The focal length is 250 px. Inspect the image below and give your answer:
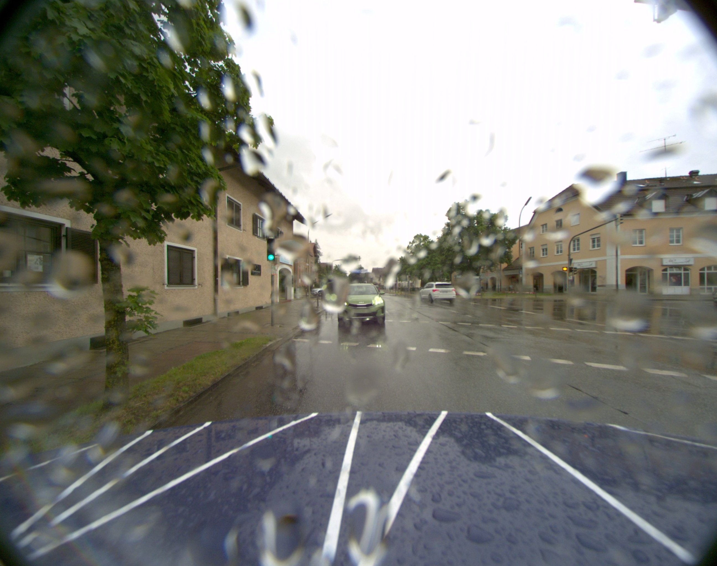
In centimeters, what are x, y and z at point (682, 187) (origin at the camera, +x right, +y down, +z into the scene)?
(3411, -1041, 2660)

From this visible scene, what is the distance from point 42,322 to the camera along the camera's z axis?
4.73 meters

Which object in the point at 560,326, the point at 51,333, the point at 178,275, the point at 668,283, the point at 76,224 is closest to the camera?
the point at 76,224

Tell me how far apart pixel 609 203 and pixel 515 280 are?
24.2 metres

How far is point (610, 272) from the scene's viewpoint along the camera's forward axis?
25.3 m

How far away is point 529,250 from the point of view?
36.4m

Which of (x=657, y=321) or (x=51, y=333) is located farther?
(x=657, y=321)

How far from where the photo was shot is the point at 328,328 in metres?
9.27

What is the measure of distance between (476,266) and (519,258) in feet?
42.3

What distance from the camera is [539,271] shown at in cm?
3478

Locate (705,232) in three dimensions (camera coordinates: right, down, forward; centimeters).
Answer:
(3303, -514, 2406)

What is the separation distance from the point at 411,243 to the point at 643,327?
4701cm

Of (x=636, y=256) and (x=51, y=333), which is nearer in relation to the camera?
(x=51, y=333)

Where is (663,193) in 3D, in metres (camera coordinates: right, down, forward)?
(32.09, -9.78, 26.59)

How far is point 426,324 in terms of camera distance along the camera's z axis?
9.78 meters

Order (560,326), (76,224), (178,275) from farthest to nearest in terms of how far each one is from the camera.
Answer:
1. (560,326)
2. (178,275)
3. (76,224)

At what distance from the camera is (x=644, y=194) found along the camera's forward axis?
26814 mm

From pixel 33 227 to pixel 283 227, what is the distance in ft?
45.2

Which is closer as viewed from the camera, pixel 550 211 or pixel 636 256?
pixel 636 256

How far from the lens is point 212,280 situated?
979cm

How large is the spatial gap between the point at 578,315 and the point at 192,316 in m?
37.1

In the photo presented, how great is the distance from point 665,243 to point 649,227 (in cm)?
199

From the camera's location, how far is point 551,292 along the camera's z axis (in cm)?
3233
